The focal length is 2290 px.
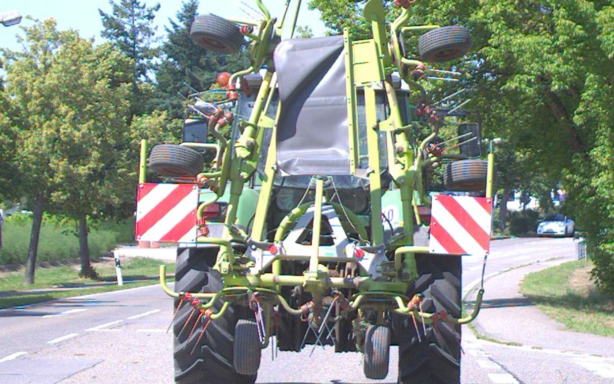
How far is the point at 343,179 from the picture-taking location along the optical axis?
18188mm

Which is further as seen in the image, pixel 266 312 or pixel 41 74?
pixel 41 74

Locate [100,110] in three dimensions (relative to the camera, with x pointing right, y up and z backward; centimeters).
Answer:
(-674, 262, -7524)

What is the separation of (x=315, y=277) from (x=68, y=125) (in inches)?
2313

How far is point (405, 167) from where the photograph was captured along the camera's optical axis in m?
16.6

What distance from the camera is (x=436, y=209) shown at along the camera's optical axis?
17414 mm

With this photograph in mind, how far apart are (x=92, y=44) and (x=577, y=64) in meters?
38.3

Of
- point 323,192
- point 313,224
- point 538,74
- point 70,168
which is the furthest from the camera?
point 70,168

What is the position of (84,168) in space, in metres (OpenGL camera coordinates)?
(-7.17, 0.74, -74.35)

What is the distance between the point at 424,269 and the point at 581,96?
33160mm

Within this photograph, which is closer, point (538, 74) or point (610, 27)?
point (610, 27)

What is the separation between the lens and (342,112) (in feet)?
52.3

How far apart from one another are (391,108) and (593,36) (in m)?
23.7

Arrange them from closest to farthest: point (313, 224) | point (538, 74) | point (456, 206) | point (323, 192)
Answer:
point (456, 206)
point (313, 224)
point (323, 192)
point (538, 74)

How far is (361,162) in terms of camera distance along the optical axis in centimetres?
1584

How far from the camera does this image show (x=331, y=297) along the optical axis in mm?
17153

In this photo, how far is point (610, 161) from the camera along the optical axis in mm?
45516

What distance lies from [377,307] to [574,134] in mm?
33393

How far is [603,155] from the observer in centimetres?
4915

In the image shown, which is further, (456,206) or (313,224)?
(313,224)

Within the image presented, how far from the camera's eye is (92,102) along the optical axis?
7688 cm

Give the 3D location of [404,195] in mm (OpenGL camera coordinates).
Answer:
(775, -25, -18158)

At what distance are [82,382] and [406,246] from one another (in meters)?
6.71
